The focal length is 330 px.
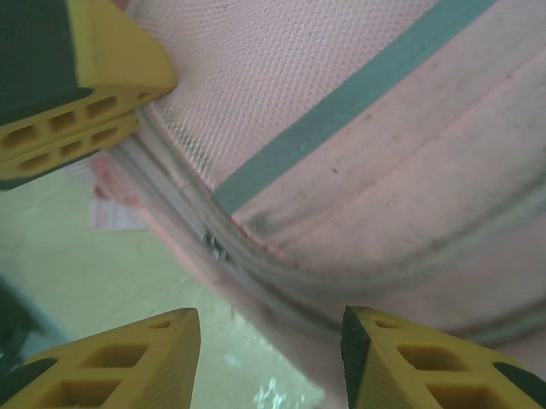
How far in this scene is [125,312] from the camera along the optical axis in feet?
0.76

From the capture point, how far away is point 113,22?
85 mm

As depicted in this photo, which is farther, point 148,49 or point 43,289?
point 43,289

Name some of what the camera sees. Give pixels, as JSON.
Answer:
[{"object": "zipper", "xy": [281, 285]}]

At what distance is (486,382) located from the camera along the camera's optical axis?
0.06 meters

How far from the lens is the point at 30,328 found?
10.40 inches

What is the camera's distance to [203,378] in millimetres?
204

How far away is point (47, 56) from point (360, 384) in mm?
106

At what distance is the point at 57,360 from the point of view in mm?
64

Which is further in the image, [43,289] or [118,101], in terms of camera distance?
[43,289]

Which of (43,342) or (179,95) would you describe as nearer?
(179,95)

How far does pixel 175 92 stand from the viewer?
105 millimetres

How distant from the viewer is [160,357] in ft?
0.21

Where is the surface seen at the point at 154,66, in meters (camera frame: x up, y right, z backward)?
(0.040, -0.035, -0.096)

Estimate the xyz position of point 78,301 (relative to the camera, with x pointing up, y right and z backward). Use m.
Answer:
(-0.073, -0.147, -0.248)

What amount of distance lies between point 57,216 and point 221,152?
9.17 inches

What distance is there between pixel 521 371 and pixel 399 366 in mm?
22
